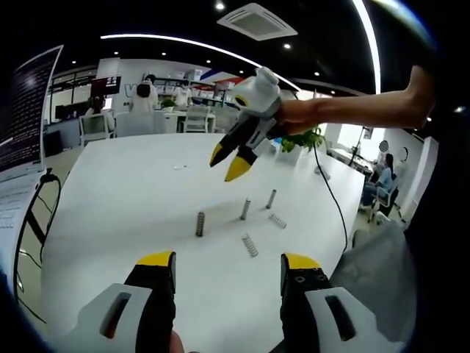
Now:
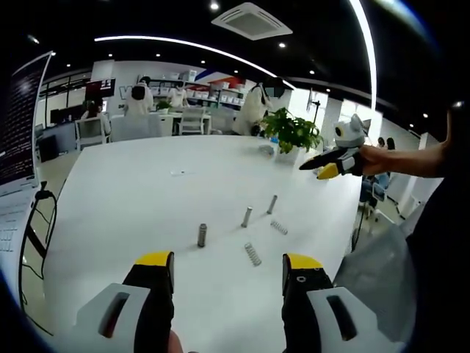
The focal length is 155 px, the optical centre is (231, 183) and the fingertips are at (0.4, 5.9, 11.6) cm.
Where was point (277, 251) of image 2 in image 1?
[275, 245]
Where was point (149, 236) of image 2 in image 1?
[149, 225]
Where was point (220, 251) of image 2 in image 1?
[218, 241]
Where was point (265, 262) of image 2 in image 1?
[262, 253]
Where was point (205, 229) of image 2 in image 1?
[204, 218]
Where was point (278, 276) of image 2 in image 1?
[276, 271]
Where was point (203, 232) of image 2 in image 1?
[201, 220]
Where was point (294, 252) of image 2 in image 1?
[292, 251]
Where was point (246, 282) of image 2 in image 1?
[244, 275]
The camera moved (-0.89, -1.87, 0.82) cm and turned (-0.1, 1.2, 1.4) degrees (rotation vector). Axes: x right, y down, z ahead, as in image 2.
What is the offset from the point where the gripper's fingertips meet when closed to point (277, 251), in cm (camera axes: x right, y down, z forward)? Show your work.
Same point in image 1: (275, 245)
Lens distortion: small
Corrected for the turn = (275, 245) rotated by (0.1, -1.2, -1.4) degrees = (273, 243)
Disparity in y = 243 - 251 = -8 px, too small to triangulate
Depth ~ 31.4 cm
Right of the camera ~ 10.5 cm
Down from the camera ~ 15.2 cm
From the fingertips = (right, down, depth) - fingertips = (10.5, 15.2, 31.4) - (0.4, 5.9, 11.6) = (10.1, 9.3, 19.8) cm
If I closed now, would that point be between the fingertips? no
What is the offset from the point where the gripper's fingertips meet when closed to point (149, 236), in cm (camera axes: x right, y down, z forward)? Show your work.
Same point in image 1: (149, 225)
Lens distortion: too large to triangulate
Depth ~ 28.4 cm
Right of the camera ~ -17.4 cm
Down from the camera ~ 11.3 cm
From the fingertips = (right, down, depth) - fingertips = (-17.4, 11.3, 28.4) - (0.4, 5.9, 11.6) = (-17.8, 5.4, 16.8) cm
If I closed now, would that point be between the fingertips? no
